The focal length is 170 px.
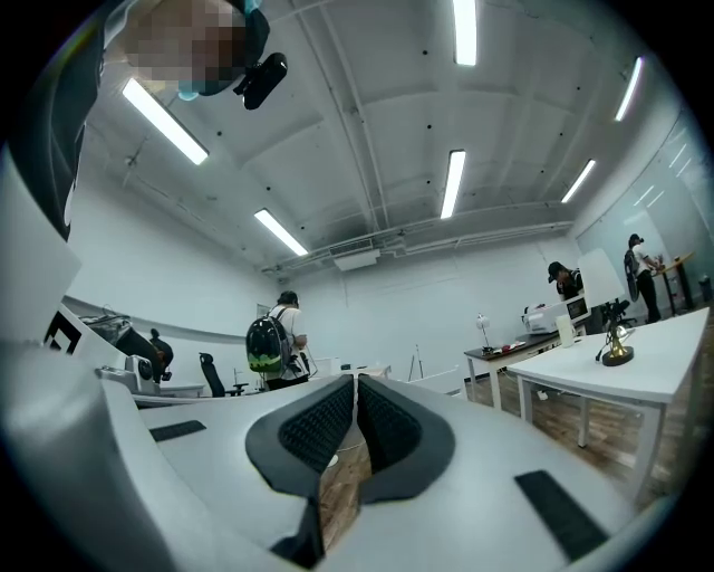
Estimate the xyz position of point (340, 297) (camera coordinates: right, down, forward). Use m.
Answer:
(-0.375, 0.269, 3.800)

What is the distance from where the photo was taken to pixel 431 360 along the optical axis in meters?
2.971

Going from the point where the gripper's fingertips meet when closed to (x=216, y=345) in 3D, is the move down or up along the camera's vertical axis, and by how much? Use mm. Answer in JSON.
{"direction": "down", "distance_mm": 936}

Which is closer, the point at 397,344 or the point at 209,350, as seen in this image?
the point at 209,350

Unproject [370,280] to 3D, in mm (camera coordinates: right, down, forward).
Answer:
(309, -112, 3753)

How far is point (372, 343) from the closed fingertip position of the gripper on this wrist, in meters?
3.445

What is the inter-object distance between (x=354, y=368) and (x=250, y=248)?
3200 mm

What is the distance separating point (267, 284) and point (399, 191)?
3.490 m

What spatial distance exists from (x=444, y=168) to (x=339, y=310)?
3.514m

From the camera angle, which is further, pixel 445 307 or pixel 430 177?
pixel 445 307

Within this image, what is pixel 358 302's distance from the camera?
3669 mm

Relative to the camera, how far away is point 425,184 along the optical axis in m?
2.741

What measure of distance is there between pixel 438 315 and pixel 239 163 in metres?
4.216

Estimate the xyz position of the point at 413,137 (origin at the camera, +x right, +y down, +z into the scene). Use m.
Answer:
(0.820, -2.164, 1.907)

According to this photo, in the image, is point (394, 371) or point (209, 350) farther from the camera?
point (394, 371)

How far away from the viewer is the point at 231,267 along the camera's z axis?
2.755m

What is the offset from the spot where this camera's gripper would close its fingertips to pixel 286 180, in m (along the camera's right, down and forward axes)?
(-1.042, -1.612, 2.020)

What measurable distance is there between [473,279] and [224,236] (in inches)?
194.20

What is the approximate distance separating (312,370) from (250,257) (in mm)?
2647

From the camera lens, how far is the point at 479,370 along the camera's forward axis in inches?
102.95

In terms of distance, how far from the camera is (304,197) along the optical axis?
2.472 meters

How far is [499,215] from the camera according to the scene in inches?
127.44

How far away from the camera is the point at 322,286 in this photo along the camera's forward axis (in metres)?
3.993

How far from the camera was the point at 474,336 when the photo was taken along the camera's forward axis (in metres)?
2.857

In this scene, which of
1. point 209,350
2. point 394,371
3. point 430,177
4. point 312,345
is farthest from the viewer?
point 312,345

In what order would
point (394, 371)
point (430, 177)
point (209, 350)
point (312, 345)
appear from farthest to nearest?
point (312, 345) → point (394, 371) → point (430, 177) → point (209, 350)

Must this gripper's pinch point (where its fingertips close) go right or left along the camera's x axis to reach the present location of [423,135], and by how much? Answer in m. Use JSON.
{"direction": "right", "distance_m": 0.978}
